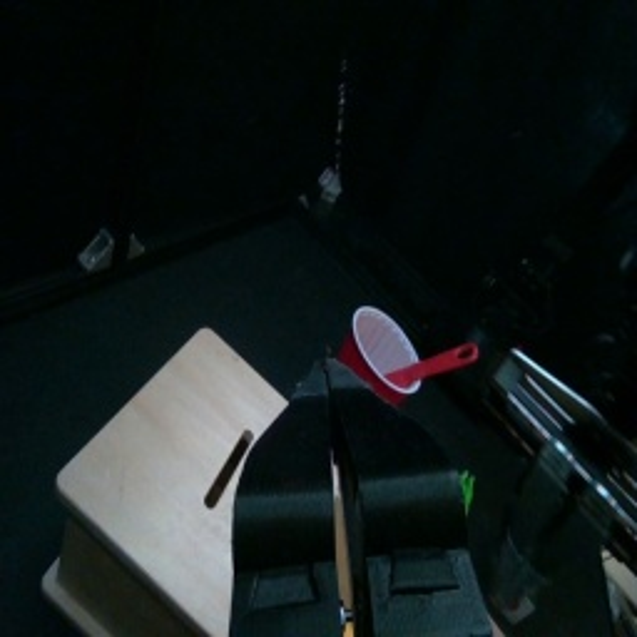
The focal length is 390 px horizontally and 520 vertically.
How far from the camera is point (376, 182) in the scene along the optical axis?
34.31 inches

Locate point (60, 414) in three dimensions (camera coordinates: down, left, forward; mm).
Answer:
(60, 216, 331)

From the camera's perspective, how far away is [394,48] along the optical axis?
2.548ft

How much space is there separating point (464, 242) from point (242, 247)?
19.28 inches

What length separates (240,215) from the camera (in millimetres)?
630

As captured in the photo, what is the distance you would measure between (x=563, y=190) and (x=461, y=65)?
0.26 metres

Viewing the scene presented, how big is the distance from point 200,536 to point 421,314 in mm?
652

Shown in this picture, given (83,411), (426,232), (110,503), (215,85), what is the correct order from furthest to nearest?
(426,232) > (215,85) > (83,411) > (110,503)

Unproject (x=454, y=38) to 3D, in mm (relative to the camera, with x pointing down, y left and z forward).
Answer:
(-404, -271, 730)

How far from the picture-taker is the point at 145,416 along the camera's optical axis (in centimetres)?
25.2

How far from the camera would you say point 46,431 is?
31.6cm

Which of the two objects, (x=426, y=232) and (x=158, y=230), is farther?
(x=426, y=232)

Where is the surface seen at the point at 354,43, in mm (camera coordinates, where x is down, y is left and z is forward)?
(-369, -76, 680)

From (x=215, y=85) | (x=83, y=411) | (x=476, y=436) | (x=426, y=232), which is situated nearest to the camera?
(x=83, y=411)

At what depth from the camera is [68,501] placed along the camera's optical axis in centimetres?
21.1

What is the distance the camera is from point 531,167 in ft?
2.42

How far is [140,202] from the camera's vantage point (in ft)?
1.45

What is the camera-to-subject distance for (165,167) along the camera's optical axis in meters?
0.45

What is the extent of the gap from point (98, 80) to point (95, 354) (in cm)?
18.8

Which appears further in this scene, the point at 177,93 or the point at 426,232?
the point at 426,232

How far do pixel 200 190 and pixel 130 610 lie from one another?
0.40m

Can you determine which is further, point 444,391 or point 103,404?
point 444,391

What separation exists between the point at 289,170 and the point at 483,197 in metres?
0.40
